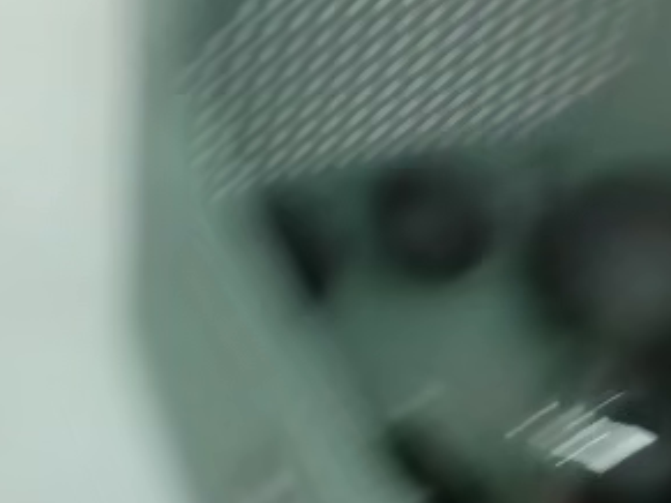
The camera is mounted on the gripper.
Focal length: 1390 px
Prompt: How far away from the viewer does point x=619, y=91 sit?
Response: Along the camera's viewing axis, point x=619, y=91 is 530mm out.

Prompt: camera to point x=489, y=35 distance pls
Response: The distance between the lens and point x=489, y=35 is 483mm.

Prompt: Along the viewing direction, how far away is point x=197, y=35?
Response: The photo places point x=197, y=35 at a depth of 426mm.

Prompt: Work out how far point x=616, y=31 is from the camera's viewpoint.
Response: Judging by eye, point x=616, y=31 is 502mm from the camera.

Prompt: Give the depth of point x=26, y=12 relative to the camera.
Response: The z-distance from the camera to point x=26, y=12 is 593mm.

